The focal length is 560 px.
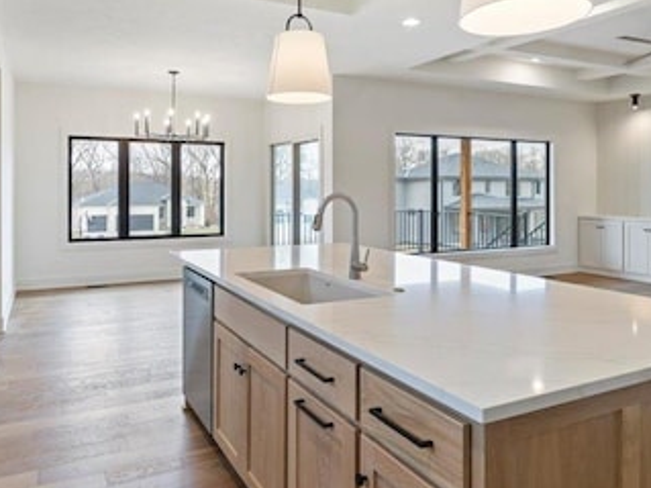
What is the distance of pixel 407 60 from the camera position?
5737 mm

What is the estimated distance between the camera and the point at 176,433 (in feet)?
10.1

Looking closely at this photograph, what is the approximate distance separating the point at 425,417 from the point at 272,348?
871mm

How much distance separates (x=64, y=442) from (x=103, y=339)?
200cm

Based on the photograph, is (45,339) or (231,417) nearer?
(231,417)

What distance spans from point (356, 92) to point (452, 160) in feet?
6.20

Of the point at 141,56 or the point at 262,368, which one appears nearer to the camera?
the point at 262,368

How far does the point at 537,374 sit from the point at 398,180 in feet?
20.5

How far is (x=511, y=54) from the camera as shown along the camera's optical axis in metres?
6.17

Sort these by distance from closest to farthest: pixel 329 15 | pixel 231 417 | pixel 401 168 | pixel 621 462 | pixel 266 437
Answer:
pixel 621 462 < pixel 266 437 < pixel 231 417 < pixel 329 15 < pixel 401 168

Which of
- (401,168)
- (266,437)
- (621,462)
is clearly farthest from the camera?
(401,168)

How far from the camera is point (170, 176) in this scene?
26.6 ft

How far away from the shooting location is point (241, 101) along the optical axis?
8343 mm

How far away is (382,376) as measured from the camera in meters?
1.43

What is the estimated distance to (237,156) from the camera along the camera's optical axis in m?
8.38

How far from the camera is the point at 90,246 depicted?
297 inches

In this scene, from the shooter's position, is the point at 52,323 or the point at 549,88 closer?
the point at 52,323

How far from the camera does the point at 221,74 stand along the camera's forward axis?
6571mm

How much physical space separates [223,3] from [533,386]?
369 centimetres

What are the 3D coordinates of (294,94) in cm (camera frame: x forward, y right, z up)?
(290, -16, 79)

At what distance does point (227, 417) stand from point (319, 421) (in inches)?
39.9

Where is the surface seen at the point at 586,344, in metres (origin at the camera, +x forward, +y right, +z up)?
(1.50, 0.68, -0.26)

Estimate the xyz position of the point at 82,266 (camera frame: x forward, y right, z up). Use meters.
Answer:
(7.52, -3.26, -0.28)
